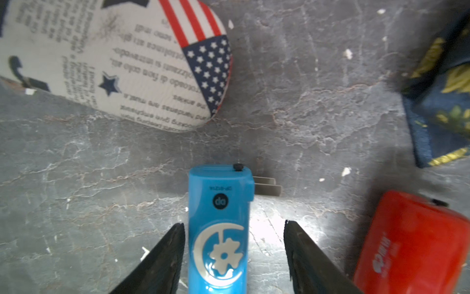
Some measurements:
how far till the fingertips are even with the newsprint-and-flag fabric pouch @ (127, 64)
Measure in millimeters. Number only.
9

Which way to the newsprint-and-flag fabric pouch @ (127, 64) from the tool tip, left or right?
left

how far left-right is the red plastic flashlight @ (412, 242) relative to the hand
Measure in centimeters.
right 8.8

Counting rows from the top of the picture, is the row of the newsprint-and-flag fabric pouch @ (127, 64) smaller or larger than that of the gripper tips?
smaller

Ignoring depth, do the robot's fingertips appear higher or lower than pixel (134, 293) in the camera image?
higher

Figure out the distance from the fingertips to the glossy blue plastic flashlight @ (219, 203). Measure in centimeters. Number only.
2.8

